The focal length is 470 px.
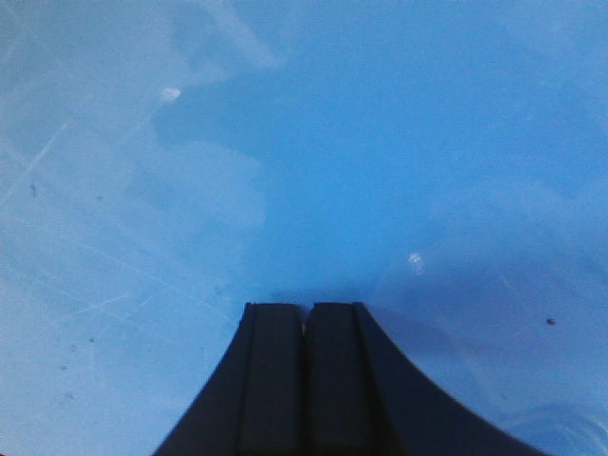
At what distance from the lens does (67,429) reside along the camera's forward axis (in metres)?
0.132

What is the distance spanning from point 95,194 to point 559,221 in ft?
0.341

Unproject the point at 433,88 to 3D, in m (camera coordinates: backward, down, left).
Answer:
(-0.096, -0.025, -0.026)

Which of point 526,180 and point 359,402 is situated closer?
point 359,402

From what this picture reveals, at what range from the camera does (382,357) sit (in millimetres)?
85

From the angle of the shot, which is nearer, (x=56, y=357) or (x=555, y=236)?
(x=555, y=236)

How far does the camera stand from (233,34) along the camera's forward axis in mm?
95

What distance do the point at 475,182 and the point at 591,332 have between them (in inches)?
1.84

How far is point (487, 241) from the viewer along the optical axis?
4.21 inches

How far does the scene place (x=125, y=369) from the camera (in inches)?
4.93

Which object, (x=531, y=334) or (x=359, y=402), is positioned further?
(x=531, y=334)

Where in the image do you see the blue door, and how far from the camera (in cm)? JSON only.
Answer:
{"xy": [304, 142], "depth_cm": 10.3}

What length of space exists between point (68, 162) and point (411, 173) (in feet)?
0.251

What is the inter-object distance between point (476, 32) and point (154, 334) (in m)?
0.103

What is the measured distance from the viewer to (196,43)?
9.6 centimetres

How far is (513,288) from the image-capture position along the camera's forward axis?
110 mm

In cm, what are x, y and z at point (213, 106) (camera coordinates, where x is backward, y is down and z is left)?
(-10.0, -2.2, 1.9)

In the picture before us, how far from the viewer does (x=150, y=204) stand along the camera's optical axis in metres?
0.109
